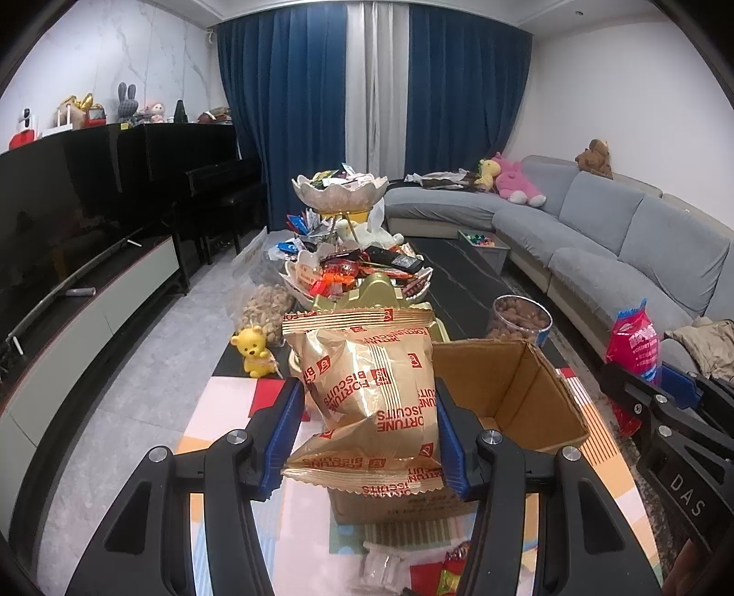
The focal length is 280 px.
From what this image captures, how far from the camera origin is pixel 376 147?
2.220m

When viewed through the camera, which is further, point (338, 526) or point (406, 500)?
point (338, 526)

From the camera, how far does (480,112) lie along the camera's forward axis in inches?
79.35

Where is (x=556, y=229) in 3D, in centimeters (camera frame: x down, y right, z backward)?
(-46.7, 110.4, -129.5)

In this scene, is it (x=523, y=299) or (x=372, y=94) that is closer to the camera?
(x=523, y=299)

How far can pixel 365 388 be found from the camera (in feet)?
0.299

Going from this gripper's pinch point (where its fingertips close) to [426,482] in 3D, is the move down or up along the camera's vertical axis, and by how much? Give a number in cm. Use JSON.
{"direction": "down", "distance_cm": 2.4}

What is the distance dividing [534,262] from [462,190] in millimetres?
944

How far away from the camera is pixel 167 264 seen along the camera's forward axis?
129.4 centimetres

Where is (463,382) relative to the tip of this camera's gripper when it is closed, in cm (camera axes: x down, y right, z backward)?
(5.1, 12.1, -18.9)

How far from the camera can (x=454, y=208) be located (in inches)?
68.52

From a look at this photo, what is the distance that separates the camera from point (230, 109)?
194.5 cm

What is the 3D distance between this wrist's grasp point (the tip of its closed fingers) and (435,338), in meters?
0.218

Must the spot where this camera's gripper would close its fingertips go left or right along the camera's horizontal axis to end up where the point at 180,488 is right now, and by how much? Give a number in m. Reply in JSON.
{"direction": "left", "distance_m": 0.053}

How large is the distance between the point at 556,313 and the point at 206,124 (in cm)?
275.6

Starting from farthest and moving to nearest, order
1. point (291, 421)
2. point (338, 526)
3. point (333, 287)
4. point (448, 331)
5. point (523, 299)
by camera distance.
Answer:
1. point (448, 331)
2. point (333, 287)
3. point (523, 299)
4. point (338, 526)
5. point (291, 421)

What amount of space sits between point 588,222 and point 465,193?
932 mm

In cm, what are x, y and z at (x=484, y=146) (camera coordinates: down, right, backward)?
(-160.0, 116.8, -221.6)

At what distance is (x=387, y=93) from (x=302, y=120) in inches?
31.92

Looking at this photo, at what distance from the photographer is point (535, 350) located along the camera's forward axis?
0.281 metres

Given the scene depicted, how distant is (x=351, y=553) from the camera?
222 mm

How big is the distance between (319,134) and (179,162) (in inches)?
48.92

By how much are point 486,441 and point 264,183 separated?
2.720 meters

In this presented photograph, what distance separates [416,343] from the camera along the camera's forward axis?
0.113 m

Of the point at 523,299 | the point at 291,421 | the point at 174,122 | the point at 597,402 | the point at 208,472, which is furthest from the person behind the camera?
the point at 174,122

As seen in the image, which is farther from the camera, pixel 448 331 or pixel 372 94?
pixel 372 94

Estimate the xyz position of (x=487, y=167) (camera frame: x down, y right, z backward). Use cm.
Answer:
(-130.6, 112.3, -214.5)
